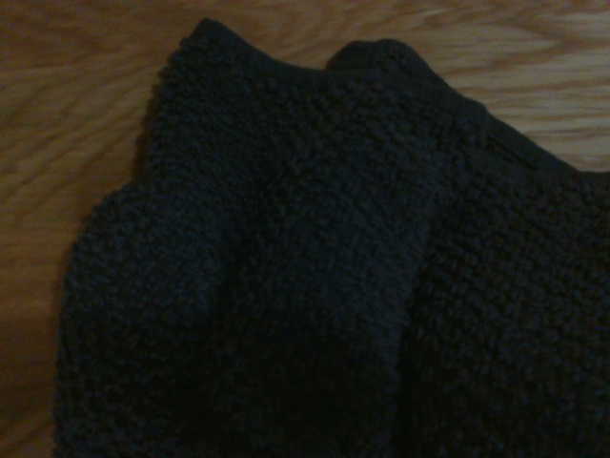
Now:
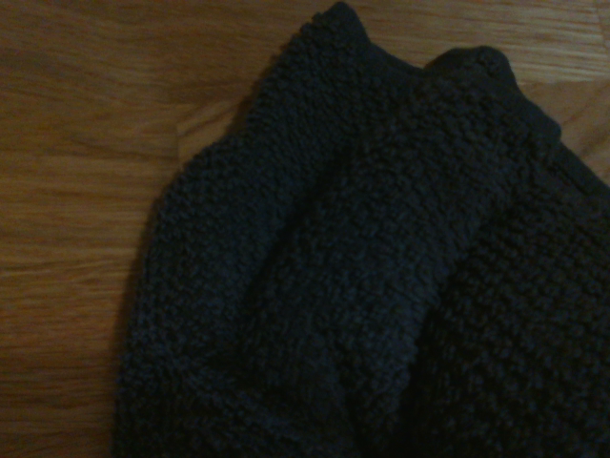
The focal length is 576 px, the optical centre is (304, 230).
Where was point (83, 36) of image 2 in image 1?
out of view
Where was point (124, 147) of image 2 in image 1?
out of view
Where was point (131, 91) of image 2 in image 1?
out of view
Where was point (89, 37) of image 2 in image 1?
out of view
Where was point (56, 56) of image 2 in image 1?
out of view
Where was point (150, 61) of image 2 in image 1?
out of view
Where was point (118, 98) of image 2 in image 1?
out of view
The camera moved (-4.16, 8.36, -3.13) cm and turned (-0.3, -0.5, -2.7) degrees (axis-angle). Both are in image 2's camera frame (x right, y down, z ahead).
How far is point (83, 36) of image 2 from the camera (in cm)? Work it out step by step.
Same point in image 1: out of view, so can't triangulate
Depth by eye ≈ 18.9 cm
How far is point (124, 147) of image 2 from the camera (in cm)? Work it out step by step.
Same point in image 1: out of view, so can't triangulate
Depth by eye ≈ 18.1 cm
